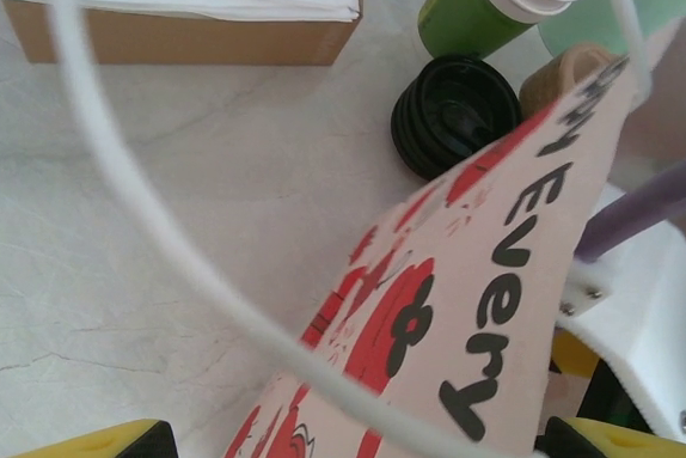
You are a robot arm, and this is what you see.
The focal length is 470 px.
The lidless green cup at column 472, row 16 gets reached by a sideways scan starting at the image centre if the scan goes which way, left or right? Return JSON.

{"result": "right"}

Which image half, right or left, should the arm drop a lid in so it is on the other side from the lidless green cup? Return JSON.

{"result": "left"}

